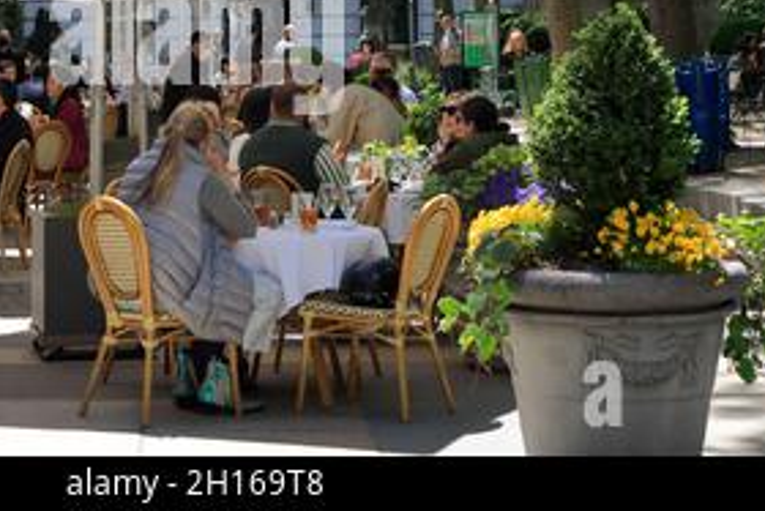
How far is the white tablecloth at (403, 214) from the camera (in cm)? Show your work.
Edge pixels: (419, 184), (390, 244)
Actual size ≈ 39.1 cm
Apparent size = √((419 - 390)² + (244 - 184)²) = 67 px
Focal length ≈ 2320 px
Distance from the camera = focal length · actual size / apparent size = 2320 · 39.1 / 67 = 1353.9 cm
